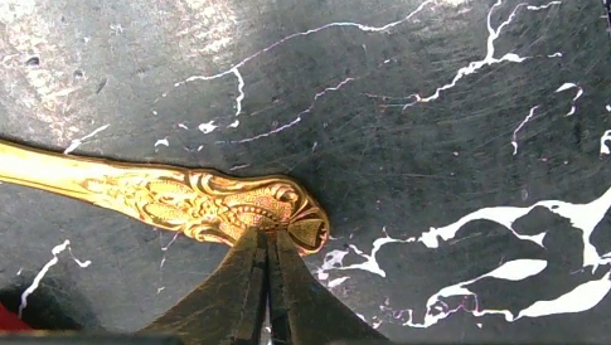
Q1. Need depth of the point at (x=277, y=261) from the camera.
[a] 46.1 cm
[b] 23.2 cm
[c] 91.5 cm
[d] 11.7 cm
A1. [d]

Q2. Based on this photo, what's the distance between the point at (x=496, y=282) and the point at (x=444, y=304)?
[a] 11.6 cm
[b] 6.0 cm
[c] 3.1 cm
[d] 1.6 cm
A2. [d]

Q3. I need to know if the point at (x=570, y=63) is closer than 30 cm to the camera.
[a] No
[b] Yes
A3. [b]

